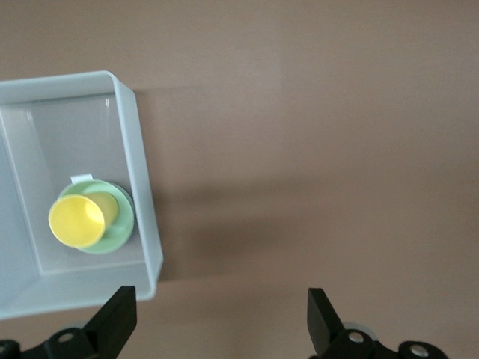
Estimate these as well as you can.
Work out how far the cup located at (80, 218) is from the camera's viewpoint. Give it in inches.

17.0

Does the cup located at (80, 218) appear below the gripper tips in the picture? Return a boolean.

False

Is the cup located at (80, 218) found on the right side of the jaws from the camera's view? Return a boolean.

False

